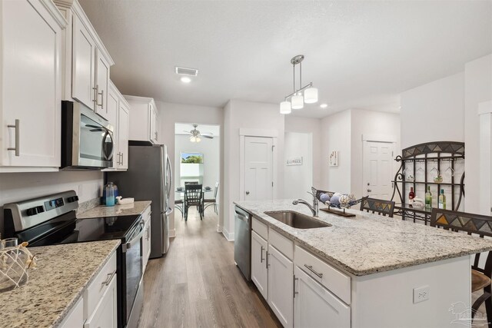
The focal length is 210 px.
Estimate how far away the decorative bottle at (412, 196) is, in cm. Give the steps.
Endpoints: (411, 186), (411, 203)
Real span: about 26.8 cm
Span in pixels = 203 - 186 = 17 px
Distance from the camera = focal length * real span / span in pixels = 210 * 26.8 / 17 = 331.1 cm
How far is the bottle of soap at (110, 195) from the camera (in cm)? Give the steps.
Endpoints: (110, 182), (109, 206)
Real span: about 29.3 cm
Span in pixels = sqrt((110 - 109)^2 + (206 - 182)^2) = 24 px
Distance from the camera = focal length * real span / span in pixels = 210 * 29.3 / 24 = 256.4 cm
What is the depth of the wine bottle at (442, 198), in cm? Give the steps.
Endpoints: (442, 188), (442, 209)
Real span: about 28.5 cm
Span in pixels = 209 - 188 = 21 px
Distance from the camera = focal length * real span / span in pixels = 210 * 28.5 / 21 = 285.0 cm
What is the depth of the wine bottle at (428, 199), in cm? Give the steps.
Endpoints: (428, 185), (428, 209)
Real span: about 34.4 cm
Span in pixels = 209 - 185 = 24 px
Distance from the camera = focal length * real span / span in pixels = 210 * 34.4 / 24 = 301.0 cm
